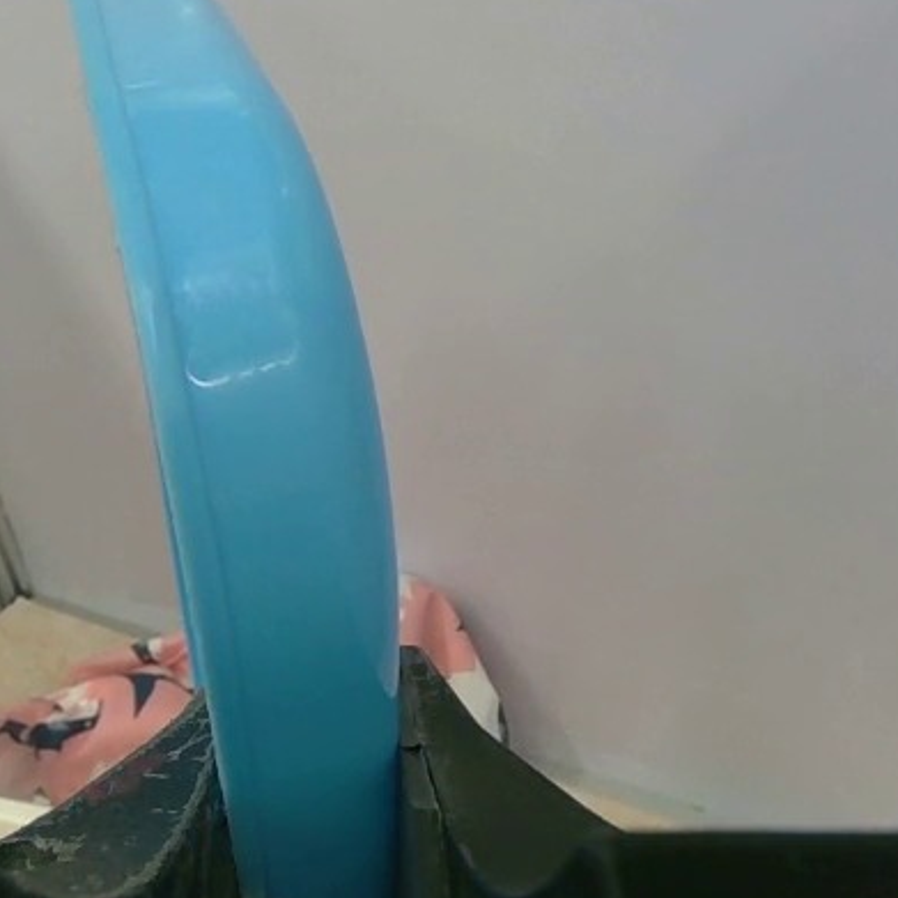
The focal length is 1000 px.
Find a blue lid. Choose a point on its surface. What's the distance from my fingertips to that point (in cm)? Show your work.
Where the fingertips would meet: at (337, 663), depth ≈ 14.9 cm
Blue lid: at (237, 276), depth ≈ 8.4 cm
Forward = object depth - fingertip depth = 8.4 - 14.9 = -6.5 cm
Right of the fingertips ≈ -0.7 cm
Down from the fingertips ≈ -4.2 cm
Straight-line distance = √(forward² + right² + down²) = √((-6.5)² + (-0.7)² + (-4.2)²) = 7.8 cm
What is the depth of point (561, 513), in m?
0.638
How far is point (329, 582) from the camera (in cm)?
9.0
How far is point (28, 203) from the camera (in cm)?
75.0
